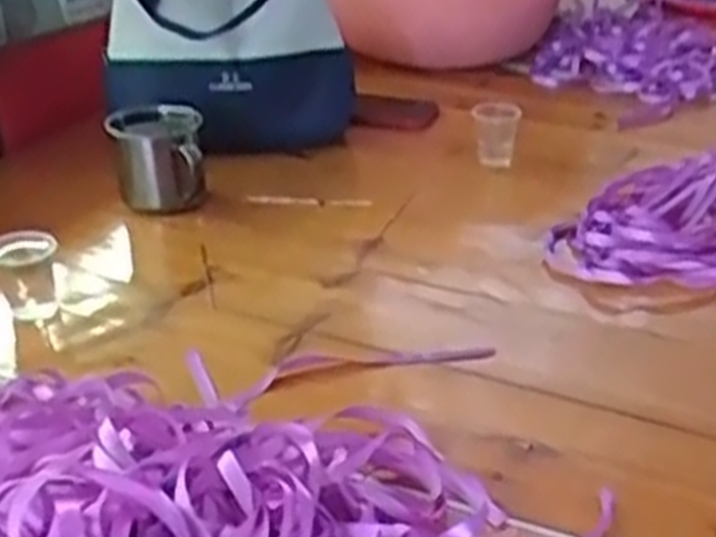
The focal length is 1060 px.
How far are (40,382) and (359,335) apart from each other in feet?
0.746

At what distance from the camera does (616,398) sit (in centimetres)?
70.3

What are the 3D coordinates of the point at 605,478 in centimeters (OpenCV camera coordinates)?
(15.3, 13.0, 63.5)

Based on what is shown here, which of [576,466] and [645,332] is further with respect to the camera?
[645,332]

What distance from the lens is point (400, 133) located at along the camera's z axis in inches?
47.52

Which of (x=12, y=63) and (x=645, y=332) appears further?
(x=12, y=63)

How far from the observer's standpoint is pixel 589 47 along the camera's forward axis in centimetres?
145.6

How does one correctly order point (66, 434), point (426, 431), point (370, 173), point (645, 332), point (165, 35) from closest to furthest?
point (66, 434) < point (426, 431) < point (645, 332) < point (165, 35) < point (370, 173)

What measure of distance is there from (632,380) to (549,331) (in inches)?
3.75

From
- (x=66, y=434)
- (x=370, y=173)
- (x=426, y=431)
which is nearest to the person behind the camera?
(x=66, y=434)

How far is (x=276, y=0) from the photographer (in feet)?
3.601

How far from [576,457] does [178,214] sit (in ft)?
1.637

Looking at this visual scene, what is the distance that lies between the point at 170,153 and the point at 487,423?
440 mm

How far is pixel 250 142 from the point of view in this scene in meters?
1.141

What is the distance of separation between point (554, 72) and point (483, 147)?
346 millimetres

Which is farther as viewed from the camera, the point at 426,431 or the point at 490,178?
the point at 490,178

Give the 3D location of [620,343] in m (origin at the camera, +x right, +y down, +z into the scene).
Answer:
(0.195, 0.055, 0.769)

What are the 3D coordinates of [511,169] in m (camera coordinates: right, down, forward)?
(0.161, -0.103, 1.106)

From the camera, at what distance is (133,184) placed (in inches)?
39.59

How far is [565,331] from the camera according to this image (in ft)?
2.607

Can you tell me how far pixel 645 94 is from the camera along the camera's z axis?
1319 mm

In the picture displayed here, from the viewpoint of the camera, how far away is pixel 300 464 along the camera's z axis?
0.598m

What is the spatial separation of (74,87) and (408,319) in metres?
0.605
